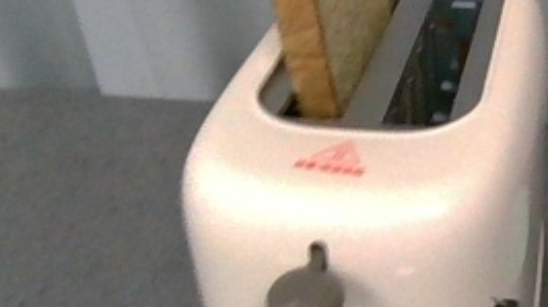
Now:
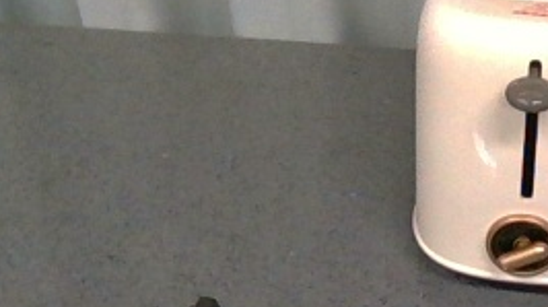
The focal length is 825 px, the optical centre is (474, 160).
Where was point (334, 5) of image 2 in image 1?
[208, 57]
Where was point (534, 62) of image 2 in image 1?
[316, 246]
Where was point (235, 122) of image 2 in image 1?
[65, 219]
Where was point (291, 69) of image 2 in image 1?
[154, 137]
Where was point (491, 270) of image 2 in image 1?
out of view
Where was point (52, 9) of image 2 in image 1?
out of view
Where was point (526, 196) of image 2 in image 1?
out of view
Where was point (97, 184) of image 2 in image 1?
out of view
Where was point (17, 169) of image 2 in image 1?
out of view
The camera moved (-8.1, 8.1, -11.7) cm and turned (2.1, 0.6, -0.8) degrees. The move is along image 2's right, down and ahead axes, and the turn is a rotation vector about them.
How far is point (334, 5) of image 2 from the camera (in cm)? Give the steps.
In image 1: (208, 57)
Lens distortion: small
Without the rotation = (208, 57) rotated by (-2.1, -0.6, 0.8) degrees = (201, 84)
Shift in x = 201 - 334 = -133 px
Pixels from centre = 201 - 474 = -273 px
Depth = (focal length * move right - pixels from centre * move ahead) / shift = (825 * (-8.1) - (-273) * (-11.7)) / (-133) = (-6682.5 - 3194.1) / (-133) = -9876.6 / (-133) = 74.3 cm
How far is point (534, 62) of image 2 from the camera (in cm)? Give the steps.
In image 1: (316, 246)
Lens distortion: small
Without the rotation = (316, 246) rotated by (-2.1, -0.6, 0.8) degrees = (305, 275)
Shift in x = 305 - 534 = -229 px
Pixels from centre = 305 - 474 = -169 px
Depth = (focal length * move right - pixels from centre * move ahead) / shift = (825 * (-8.1) - (-169) * (-11.7)) / (-229) = (-6682.5 - 1977.3) / (-229) = -8659.8 / (-229) = 37.8 cm
